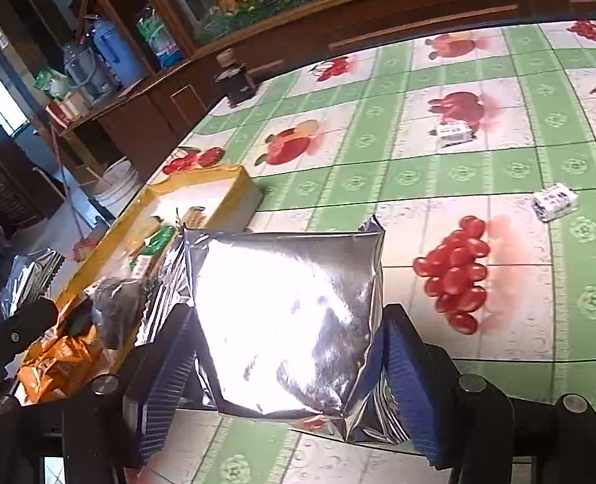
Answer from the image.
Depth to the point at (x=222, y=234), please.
Approx. 4.8in
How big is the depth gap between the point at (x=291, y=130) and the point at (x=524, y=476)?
Approx. 13.2in
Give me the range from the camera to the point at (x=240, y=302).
Approx. 4.3in
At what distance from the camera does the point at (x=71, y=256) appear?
Approx. 92.5in
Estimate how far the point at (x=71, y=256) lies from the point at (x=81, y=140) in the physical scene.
Approx. 36.6in
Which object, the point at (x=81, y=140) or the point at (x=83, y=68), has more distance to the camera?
The point at (x=81, y=140)
